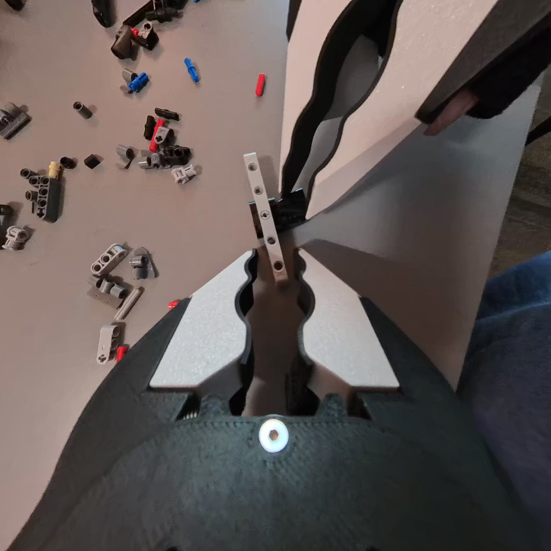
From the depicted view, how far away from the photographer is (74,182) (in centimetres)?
16.6

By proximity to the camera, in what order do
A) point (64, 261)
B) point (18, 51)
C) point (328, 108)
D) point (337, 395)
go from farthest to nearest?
1. point (18, 51)
2. point (64, 261)
3. point (328, 108)
4. point (337, 395)

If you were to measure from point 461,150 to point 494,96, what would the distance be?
9.6 centimetres

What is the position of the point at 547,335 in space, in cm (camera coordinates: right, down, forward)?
(13.7, 3.0, 11.7)

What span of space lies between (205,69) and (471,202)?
0.212m

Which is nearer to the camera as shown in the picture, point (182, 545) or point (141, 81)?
point (182, 545)

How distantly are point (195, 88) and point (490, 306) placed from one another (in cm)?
26.1

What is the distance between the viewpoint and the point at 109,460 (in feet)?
0.160

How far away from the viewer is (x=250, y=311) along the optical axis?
0.151m

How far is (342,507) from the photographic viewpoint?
0.131 feet

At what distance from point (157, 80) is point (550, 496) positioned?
31.5 centimetres

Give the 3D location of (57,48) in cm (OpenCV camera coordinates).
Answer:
(-16.9, -17.6, 17.9)

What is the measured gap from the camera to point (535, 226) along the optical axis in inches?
44.99

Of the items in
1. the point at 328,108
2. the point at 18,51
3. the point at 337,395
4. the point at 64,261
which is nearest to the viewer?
the point at 337,395

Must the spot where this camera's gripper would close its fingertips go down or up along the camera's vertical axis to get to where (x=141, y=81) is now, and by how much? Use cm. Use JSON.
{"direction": "up", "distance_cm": 12.7}

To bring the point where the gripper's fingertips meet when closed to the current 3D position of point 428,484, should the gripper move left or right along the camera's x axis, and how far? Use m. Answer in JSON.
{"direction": "right", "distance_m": 0.028}

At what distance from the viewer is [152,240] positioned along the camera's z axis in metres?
0.159

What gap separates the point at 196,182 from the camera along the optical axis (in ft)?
0.535

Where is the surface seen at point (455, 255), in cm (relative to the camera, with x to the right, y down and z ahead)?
(11.7, -1.3, 15.0)

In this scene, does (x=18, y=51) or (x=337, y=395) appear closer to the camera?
(x=337, y=395)

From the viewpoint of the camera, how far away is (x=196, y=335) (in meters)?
0.078

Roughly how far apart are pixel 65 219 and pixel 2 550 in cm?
20.7

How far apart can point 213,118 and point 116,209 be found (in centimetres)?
9.6

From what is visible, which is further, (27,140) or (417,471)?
(27,140)

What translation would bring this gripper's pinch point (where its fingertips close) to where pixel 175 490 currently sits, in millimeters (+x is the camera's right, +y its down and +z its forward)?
(-18, 54, -110)

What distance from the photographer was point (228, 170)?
0.163 metres

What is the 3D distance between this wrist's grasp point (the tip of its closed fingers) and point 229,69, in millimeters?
144
